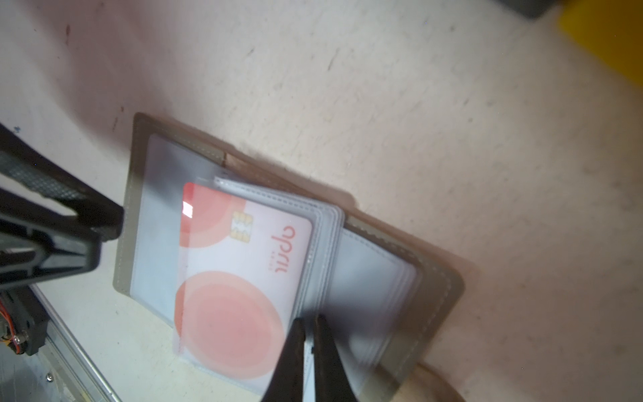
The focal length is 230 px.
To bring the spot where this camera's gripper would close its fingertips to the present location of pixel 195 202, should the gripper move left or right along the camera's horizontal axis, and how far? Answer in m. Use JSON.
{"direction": "left", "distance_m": 0.048}

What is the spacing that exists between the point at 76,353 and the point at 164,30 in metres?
0.297

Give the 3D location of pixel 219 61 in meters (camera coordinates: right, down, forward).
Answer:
(-0.038, -0.054, 0.094)

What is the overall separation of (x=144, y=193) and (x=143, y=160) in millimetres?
17

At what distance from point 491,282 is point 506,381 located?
0.035 meters

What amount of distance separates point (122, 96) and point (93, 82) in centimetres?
2.6

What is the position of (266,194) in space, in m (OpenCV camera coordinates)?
(-0.018, -0.002, 0.088)

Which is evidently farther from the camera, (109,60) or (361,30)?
(109,60)

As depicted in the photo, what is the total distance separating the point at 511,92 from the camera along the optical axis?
0.063m

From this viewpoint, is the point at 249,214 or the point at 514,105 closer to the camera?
the point at 514,105

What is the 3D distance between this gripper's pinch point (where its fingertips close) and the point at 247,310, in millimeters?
28

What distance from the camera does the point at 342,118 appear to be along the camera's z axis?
81 mm

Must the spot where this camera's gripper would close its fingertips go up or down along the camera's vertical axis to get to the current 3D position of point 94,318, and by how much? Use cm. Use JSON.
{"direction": "down", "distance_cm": 4.6}

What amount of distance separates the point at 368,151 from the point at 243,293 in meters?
0.077

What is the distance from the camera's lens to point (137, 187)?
124 millimetres

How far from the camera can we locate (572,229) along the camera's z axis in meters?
0.064

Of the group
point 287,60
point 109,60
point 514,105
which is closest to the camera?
point 514,105

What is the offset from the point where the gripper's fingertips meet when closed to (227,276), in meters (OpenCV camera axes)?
(-0.036, -0.018, 0.005)

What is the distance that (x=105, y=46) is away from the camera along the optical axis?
4.69 inches

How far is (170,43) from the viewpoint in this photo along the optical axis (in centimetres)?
10.2

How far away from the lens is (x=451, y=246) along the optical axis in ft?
0.253

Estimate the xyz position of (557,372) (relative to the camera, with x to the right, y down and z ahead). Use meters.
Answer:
(0.080, 0.053, 0.073)

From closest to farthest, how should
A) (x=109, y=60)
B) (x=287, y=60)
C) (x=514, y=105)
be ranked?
(x=514, y=105)
(x=287, y=60)
(x=109, y=60)

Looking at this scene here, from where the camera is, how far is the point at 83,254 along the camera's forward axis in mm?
81

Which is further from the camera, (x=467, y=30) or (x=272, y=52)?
(x=272, y=52)

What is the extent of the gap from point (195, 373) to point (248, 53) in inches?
7.21

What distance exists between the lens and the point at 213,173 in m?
0.104
